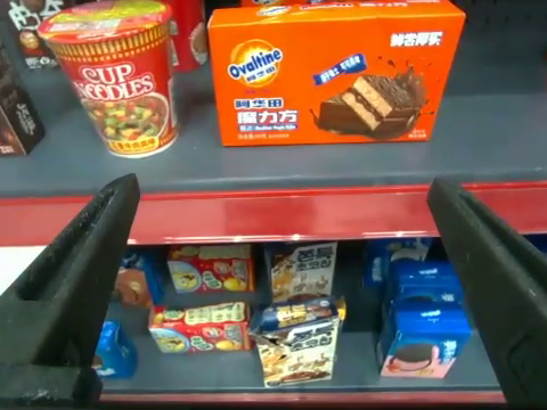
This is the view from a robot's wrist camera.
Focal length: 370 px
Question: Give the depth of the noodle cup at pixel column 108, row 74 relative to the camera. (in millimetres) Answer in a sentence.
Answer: The range from the camera to the noodle cup at pixel column 108, row 74 is 259 millimetres.

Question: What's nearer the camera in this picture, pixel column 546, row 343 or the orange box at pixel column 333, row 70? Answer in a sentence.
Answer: Between pixel column 546, row 343 and the orange box at pixel column 333, row 70, the one closer to the camera is pixel column 546, row 343.

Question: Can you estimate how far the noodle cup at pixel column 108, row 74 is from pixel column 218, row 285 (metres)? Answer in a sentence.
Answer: The 3D distance between pixel column 218, row 285 and the noodle cup at pixel column 108, row 74 comes to 0.454 metres.

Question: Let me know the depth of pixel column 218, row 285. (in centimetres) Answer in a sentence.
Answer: Pixel column 218, row 285 sits 64.9 centimetres from the camera.

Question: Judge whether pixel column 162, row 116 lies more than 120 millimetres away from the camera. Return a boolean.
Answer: true

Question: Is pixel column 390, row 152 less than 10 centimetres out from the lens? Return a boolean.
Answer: false

